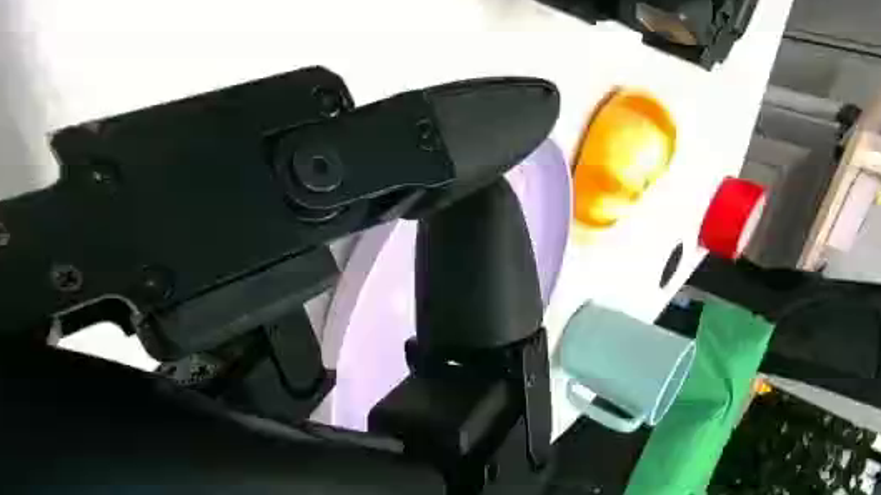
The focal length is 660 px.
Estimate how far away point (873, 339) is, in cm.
129.3
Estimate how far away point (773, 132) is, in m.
1.962
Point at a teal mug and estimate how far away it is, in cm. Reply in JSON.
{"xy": [625, 365], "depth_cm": 52.1}
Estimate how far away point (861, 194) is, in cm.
185.8
